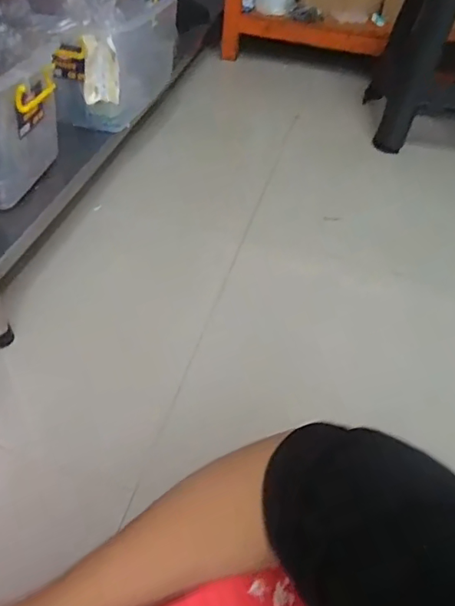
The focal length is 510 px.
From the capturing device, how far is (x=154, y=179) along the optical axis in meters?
1.187

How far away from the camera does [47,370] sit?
94.3cm

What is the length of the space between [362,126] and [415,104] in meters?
0.152

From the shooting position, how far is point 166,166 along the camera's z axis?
1.228 m

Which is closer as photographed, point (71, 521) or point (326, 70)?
point (71, 521)

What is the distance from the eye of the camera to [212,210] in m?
1.187

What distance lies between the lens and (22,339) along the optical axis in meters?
0.924

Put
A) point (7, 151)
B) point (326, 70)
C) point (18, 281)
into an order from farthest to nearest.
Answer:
point (326, 70), point (18, 281), point (7, 151)

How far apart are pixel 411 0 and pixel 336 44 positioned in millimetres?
270

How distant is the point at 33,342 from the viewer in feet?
3.069

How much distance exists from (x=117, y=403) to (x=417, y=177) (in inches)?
42.49

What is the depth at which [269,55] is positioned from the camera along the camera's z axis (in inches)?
67.20

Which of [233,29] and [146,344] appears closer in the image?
[146,344]

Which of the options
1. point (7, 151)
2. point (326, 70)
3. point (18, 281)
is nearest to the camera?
point (7, 151)

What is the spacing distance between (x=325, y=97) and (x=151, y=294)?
35.32 inches

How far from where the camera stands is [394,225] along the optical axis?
1.585m

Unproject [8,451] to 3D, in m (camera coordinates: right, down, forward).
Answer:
(-0.359, 0.242, 0.820)

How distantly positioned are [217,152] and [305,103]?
393 millimetres

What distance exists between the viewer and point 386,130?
1.445 meters

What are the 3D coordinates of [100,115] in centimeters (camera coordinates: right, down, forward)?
(-27.3, -40.3, 106.0)

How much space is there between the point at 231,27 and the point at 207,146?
1.967ft

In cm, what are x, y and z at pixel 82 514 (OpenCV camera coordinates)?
(-25.4, 36.8, 88.7)

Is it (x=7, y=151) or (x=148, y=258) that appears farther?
(x=148, y=258)
